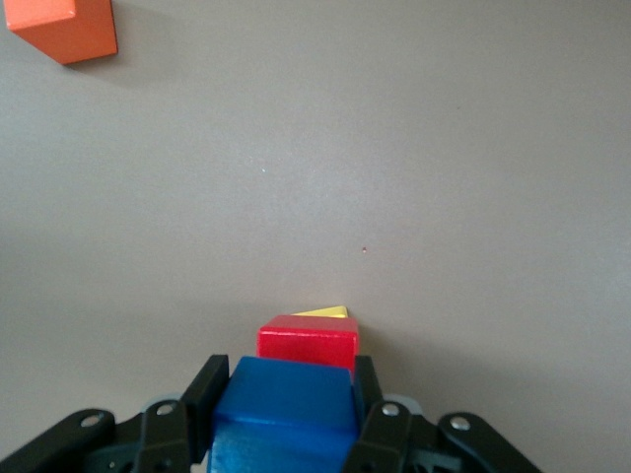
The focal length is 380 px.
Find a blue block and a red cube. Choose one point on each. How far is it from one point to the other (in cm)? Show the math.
Blue block: pixel (283, 418), depth ~ 13.0 cm
Red cube: pixel (322, 340), depth ~ 18.7 cm
Offset in the image plane ~ 1.8 cm
Depth offset = 18.7 - 13.0 = 5.7 cm
Distance = sqrt(offset in the image plane**2 + depth offset**2) = sqrt(1.8**2 + 5.7**2) = 6.0 cm
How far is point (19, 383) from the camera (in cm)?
29.5
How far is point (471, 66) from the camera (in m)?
0.280
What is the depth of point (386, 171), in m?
0.281
